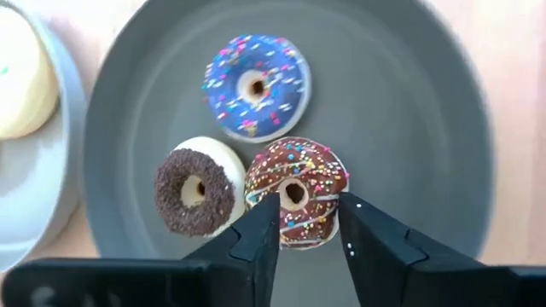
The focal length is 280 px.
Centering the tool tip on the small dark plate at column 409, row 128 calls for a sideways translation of 0.05 metres to the right.
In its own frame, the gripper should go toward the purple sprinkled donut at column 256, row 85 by 0.02 metres to the left and 0.04 metres up.
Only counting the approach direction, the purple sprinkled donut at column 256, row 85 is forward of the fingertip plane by 0.03 metres.
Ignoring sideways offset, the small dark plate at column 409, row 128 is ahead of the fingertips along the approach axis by 0.03 metres.
